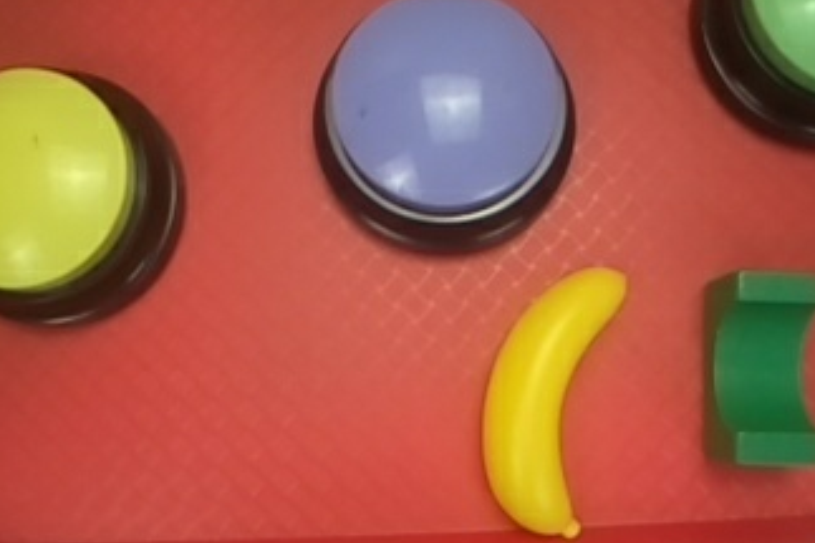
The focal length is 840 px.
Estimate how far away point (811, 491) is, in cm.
28.8
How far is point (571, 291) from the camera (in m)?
0.274
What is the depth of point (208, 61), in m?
0.289
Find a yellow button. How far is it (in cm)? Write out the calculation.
Location: (23, 180)
Endpoints: (25, 69), (25, 289)
Apparent span = 289 - 69 = 220 px
Actual span: about 6.9 cm
Depth = focal length * actual span / apparent span = 840 * 6.9 / 220 = 26.3 cm
